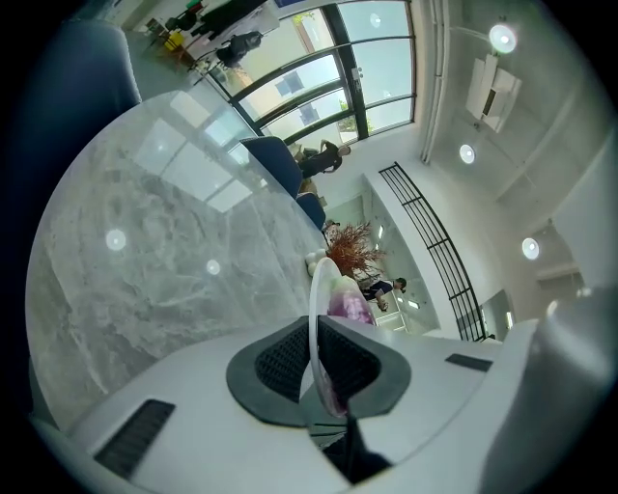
the surface at (242, 244) distance to camera:
0.8 ft.
distance from camera to the surface at (424, 233):
11.3 ft.
point-to-point distance the surface at (393, 226)–the surface at (312, 203):
12.7 ft.
line length the surface at (190, 327) to the surface at (345, 123):
14.6 ft.
depth excess of the surface at (393, 226) over the surface at (190, 327):
12.5 ft.
the surface at (242, 244) to the surface at (424, 233) straight line:
14.9 ft.
larger camera distance the surface at (345, 123) or the surface at (312, 203):
The surface at (345, 123).
